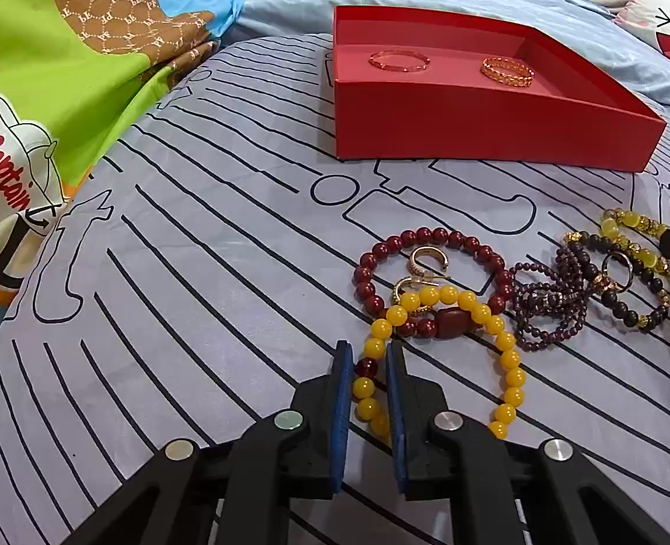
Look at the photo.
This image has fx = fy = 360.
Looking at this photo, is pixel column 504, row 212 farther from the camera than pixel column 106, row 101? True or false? False
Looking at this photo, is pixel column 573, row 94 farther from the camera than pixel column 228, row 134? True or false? True
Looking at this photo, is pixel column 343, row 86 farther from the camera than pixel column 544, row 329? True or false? True
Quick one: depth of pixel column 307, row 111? About 9.6 inches
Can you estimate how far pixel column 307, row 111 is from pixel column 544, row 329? About 8.3 inches
